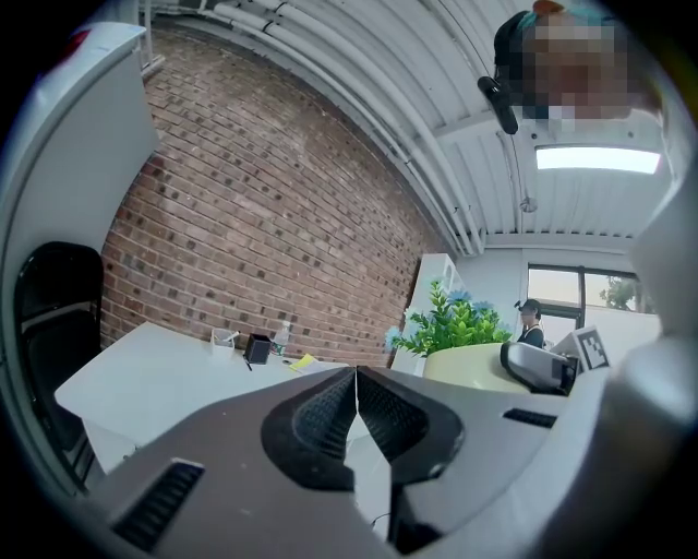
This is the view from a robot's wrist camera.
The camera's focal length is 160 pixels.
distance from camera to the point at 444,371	142 mm
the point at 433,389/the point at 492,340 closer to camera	The point at 433,389
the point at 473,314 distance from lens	184 mm
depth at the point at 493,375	108 mm
